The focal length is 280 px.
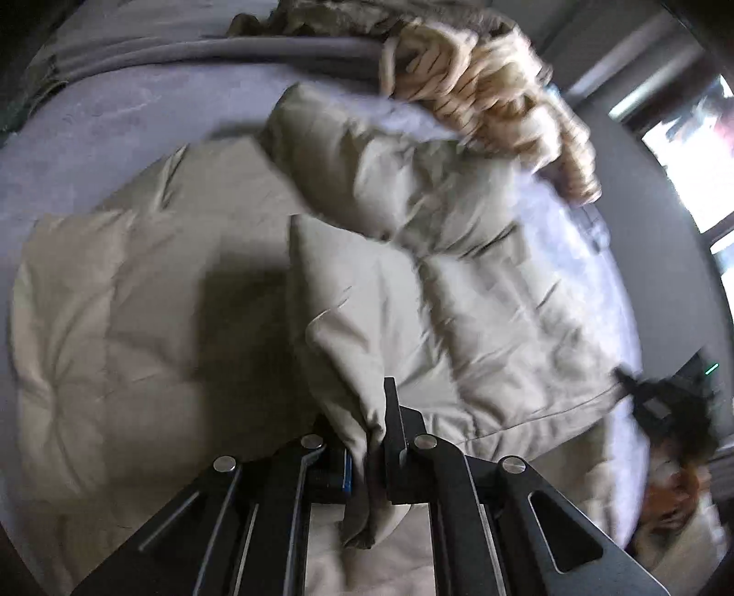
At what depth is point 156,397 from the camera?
9.3 centimetres

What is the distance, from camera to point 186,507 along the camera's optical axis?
48 millimetres

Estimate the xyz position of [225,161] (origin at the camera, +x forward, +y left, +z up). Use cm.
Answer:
(14.5, 8.9, 9.7)

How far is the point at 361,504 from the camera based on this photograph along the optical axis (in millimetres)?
79

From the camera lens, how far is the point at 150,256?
4.42 inches

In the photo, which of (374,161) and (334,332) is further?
(374,161)

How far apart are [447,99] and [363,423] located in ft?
1.568

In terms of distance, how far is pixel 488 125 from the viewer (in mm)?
388

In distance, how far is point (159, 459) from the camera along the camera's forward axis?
0.083 metres

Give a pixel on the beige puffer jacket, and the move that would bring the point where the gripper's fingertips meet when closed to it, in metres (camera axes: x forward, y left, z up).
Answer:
[481, 294], offset (0.052, -0.079, 0.048)

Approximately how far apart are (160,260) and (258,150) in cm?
10.0

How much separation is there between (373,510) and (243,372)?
0.246 ft

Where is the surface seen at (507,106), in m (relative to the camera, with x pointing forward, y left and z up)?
(0.349, -0.245, 0.360)

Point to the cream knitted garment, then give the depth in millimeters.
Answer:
(495, 92), 321 millimeters

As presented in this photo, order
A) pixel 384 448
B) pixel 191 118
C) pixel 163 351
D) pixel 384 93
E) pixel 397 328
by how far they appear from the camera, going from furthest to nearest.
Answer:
pixel 384 93
pixel 191 118
pixel 397 328
pixel 163 351
pixel 384 448

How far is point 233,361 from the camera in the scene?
0.360 ft

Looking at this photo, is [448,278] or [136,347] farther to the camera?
[448,278]

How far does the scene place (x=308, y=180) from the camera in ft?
0.546

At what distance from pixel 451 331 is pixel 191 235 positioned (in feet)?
0.503
